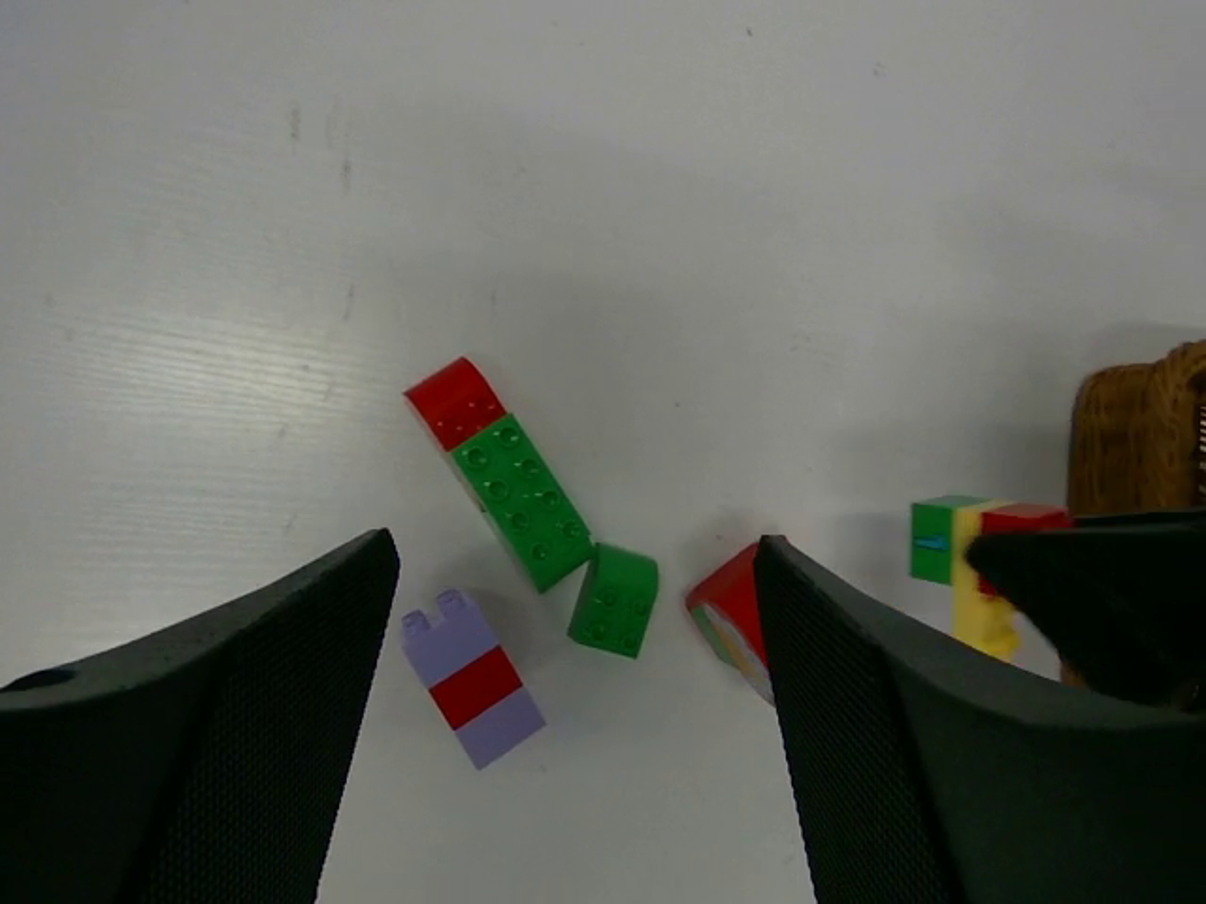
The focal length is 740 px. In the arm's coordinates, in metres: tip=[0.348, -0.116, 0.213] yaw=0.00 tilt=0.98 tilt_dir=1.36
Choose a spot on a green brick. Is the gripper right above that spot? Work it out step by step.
Green brick: at (500, 462)
Spot straight below the gripper: (459, 520)
Offset right in the picture ≈ 0.012 m
Offset up in the picture ≈ 0.025 m
Picture right, in the arm's axes = (cos(yaw), sin(yaw)) = (cos(0.00), sin(0.00)) = (1.000, 0.000)
Picture up, in the arm's axes = (-sin(yaw), cos(yaw)) = (0.000, 1.000)
Move = offset right × picture right + offset up × picture up = 0.012 × (1.000, 0.000) + 0.025 × (0.000, 1.000) = (0.012, 0.025) m
Target = tip + move = (0.348, -0.116) + (0.012, 0.025) = (0.360, -0.091) m
Length of the move = √(0.012² + 0.025²) = 0.028 m
Lined up (within 0.02 m)? 0.028 ≥ 0.02, so no
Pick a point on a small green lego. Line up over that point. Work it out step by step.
Small green lego: at (931, 564)
Spot straight below the gripper: (459, 520)
Offset right in the picture ≈ 0.177 m
Offset up in the picture ≈ -0.014 m
Picture right, in the arm's axes = (cos(yaw), sin(yaw)) = (cos(0.00), sin(0.00)) = (1.000, 0.000)
Picture up, in the arm's axes = (-sin(yaw), cos(yaw)) = (0.000, 1.000)
Move = offset right × picture right + offset up × picture up = 0.177 × (1.000, 0.000) + (-0.014) × (0.000, 1.000) = (0.177, -0.014) m
Target = tip + move = (0.348, -0.116) + (0.177, -0.014) = (0.525, -0.130) m
Length of the move = √(0.177² + (-0.014)²) = 0.178 m
Lined up already (within 0.02 m)? 0.178 ≥ 0.02, so no
